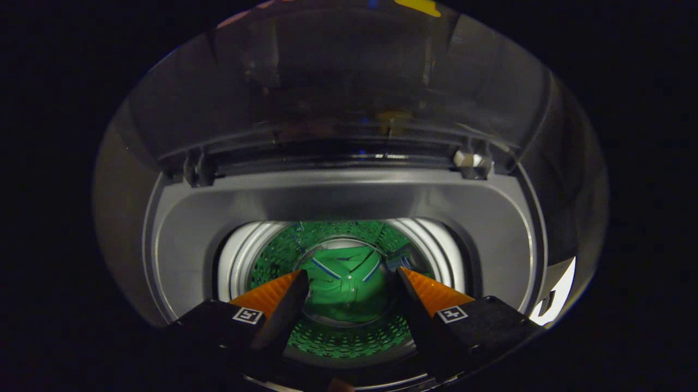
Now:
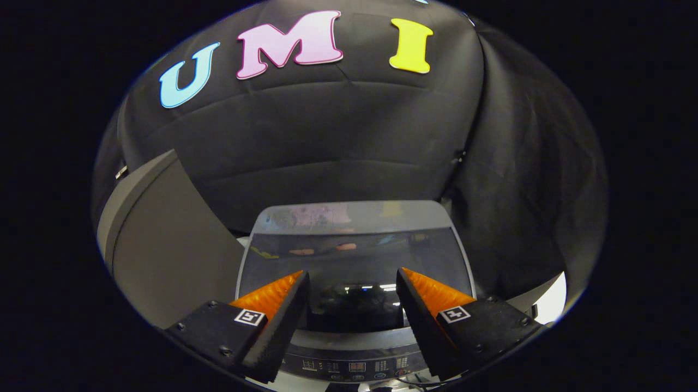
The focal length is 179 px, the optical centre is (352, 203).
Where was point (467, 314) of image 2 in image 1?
on the gripper
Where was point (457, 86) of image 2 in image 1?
out of view
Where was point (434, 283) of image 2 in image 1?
on the gripper
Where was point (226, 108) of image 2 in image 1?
out of view
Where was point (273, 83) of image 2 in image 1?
out of view
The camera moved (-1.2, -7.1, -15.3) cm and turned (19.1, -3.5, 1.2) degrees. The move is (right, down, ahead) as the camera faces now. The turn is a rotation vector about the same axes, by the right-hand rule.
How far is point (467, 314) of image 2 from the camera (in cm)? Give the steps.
In image 1: it moves with the camera, so can't triangulate
Depth by eye ~ 5.9 cm
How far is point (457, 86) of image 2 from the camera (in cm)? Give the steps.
In image 1: out of view, so can't triangulate
Depth by eye ~ 44.5 cm
